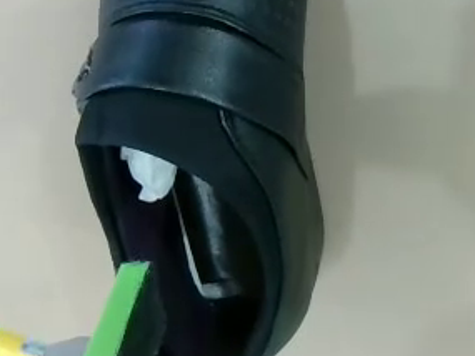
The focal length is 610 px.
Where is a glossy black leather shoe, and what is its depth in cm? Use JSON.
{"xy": [189, 80], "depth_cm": 17.2}
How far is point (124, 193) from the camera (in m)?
0.207
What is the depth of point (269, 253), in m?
0.184
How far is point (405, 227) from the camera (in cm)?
26.5
